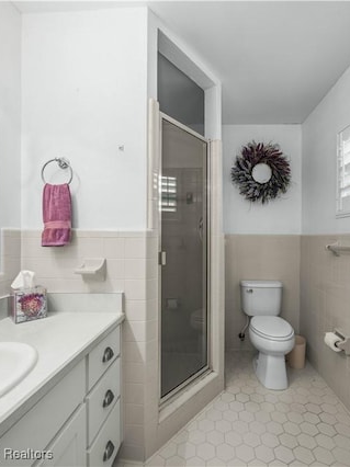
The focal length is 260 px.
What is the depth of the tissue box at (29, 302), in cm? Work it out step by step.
Edges: (30, 287), (30, 321)
Real size ~ 15.7 cm
Apparent size = 321 - 287 = 34 px
Depth = focal length * real size / apparent size = 260 * 15.7 / 34 = 120.1 cm
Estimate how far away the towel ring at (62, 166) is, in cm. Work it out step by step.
Edges: (40, 171), (72, 171)
Real size ~ 16.9 cm
Apparent size = 72 - 40 = 32 px
Depth = focal length * real size / apparent size = 260 * 16.9 / 32 = 137.3 cm
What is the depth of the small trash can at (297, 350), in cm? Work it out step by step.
Edges: (297, 335), (295, 369)
Real size ~ 30.1 cm
Apparent size = sqrt((297 - 295)**2 + (369 - 335)**2) = 34 px
Depth = focal length * real size / apparent size = 260 * 30.1 / 34 = 230.2 cm
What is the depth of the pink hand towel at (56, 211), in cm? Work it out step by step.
Edges: (57, 184), (55, 246)
Real size ~ 31.7 cm
Apparent size = sqrt((57 - 55)**2 + (246 - 184)**2) = 62 px
Depth = focal length * real size / apparent size = 260 * 31.7 / 62 = 132.9 cm
